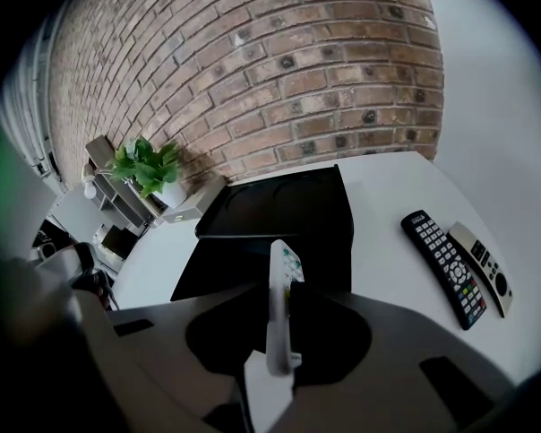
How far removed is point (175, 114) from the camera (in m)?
0.352

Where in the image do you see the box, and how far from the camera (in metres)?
(277, 213), 0.195 metres

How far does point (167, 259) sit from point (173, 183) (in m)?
0.246

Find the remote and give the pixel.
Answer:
[282, 264]

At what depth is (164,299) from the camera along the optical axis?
0.799 feet

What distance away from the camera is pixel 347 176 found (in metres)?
0.305

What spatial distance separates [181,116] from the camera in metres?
0.357

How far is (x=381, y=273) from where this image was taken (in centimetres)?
14.2

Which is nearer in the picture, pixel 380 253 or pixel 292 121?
pixel 380 253

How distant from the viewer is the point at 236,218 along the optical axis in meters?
0.224

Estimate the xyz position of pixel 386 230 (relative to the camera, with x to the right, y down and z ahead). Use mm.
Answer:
(187, 23, 176)

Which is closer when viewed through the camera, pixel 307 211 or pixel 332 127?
pixel 307 211

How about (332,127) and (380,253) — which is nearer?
(380,253)

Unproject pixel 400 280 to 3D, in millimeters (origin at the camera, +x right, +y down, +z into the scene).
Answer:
(169, 84, 123)

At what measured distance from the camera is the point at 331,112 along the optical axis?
28.8 centimetres

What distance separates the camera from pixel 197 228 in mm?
227

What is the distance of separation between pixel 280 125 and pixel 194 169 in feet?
1.277

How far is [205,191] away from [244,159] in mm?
171

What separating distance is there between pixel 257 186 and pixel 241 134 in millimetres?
237
